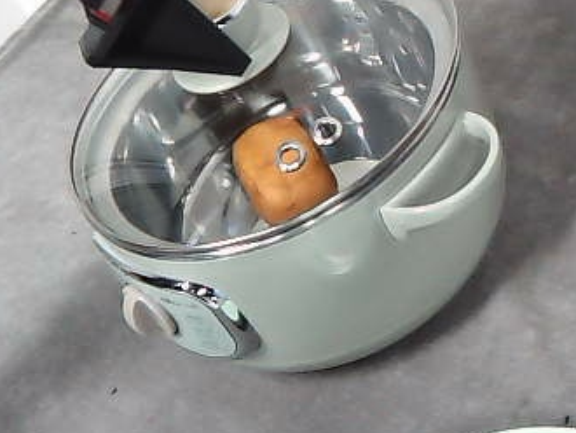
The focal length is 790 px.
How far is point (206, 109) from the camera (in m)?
0.535
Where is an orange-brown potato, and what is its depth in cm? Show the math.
Pixel: (281, 196)
Edges: (243, 186), (318, 149)
Apparent size = sqrt((318 - 243)^2 + (186 - 149)^2) = 84 px
Real size: about 5.1 cm
Distance from the camera = focal length * real size / apparent size = 790 * 5.1 / 84 = 48.0 cm
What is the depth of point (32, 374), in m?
0.578
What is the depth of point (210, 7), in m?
0.413
